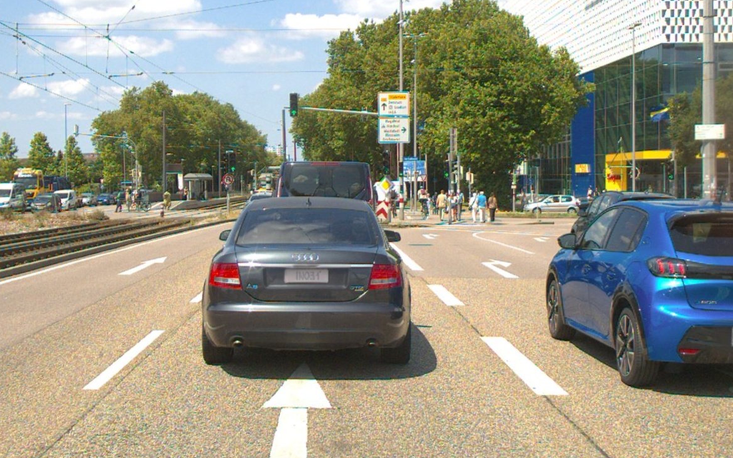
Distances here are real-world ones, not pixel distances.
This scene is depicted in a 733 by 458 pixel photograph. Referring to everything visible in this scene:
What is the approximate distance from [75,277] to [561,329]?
967cm

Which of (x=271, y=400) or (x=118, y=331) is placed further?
(x=118, y=331)

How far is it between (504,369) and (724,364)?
206cm

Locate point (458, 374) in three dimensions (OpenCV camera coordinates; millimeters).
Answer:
(774, 1164, 8531)

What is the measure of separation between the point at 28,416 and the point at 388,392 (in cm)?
263

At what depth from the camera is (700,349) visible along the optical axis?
717cm

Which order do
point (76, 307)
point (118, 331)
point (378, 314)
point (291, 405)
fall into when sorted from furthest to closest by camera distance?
point (76, 307)
point (118, 331)
point (378, 314)
point (291, 405)

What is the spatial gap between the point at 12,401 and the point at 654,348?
15.7 ft

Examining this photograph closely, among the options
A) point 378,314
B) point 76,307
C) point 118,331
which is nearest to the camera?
point 378,314

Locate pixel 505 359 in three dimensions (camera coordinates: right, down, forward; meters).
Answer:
(1.26, 1.12, 9.20)

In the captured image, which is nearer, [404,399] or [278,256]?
[404,399]

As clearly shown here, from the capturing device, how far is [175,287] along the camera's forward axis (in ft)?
51.4

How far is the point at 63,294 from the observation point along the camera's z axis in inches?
577

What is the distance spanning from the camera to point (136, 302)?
538 inches

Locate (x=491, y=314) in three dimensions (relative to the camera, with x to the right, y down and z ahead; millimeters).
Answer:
(1561, 1011, 12686)

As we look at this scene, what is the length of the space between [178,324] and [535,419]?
549cm

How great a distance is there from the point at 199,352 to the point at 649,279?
4.19 meters

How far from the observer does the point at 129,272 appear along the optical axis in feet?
61.2

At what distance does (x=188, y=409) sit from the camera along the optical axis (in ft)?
23.9

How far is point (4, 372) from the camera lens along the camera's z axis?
8.52 meters

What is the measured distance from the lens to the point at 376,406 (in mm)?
7406

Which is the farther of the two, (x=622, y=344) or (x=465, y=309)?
(x=465, y=309)

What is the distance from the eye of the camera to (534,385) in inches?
318
